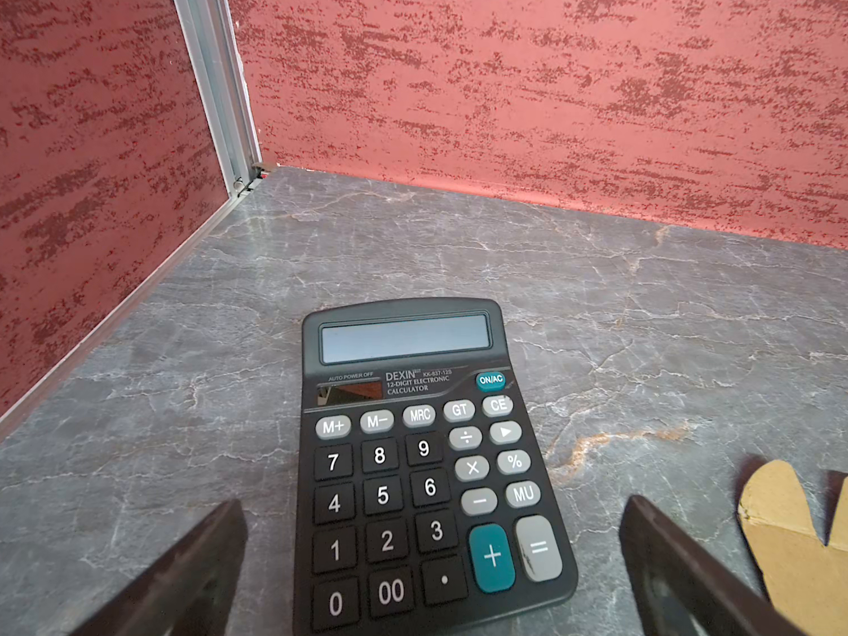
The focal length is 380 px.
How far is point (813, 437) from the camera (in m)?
0.236
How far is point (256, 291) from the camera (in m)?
0.289
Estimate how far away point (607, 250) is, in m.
0.365
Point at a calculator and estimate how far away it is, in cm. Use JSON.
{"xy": [433, 547], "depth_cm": 16.1}
